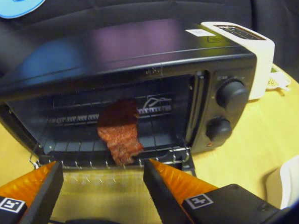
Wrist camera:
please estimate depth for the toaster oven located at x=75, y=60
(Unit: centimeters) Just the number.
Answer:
15.3
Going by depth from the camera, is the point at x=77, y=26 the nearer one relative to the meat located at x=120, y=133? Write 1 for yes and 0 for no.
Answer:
0
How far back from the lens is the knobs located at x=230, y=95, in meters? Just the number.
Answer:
0.151
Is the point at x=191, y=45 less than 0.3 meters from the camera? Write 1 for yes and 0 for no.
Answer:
1
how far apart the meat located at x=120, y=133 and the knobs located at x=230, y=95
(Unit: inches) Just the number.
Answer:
5.5
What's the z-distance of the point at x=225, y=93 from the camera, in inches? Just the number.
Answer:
6.0
